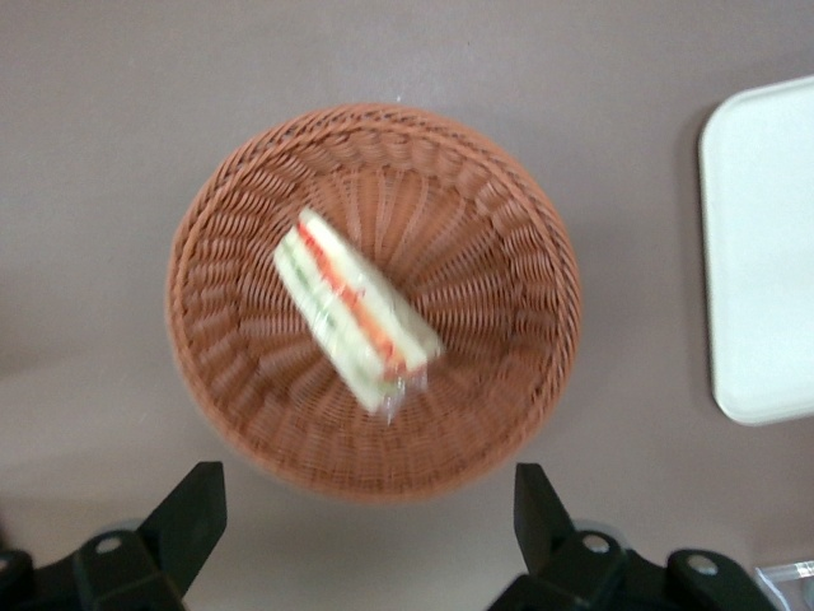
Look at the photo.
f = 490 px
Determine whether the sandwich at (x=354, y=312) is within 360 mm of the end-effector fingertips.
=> yes
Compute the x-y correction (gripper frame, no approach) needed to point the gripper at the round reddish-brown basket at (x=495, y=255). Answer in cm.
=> The gripper should go 8 cm right and 6 cm up.
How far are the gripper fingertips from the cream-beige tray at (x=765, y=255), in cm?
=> It's 38 cm.
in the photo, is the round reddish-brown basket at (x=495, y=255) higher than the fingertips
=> Yes.
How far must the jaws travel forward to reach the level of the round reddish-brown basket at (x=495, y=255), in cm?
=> About 23 cm, forward only.
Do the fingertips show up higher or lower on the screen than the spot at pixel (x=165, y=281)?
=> In the photo, the fingertips appear lower than the spot at pixel (x=165, y=281).
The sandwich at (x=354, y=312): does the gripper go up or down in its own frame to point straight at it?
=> To aim directly at the sandwich at (x=354, y=312), the end effector must shift, in its own frame, up.
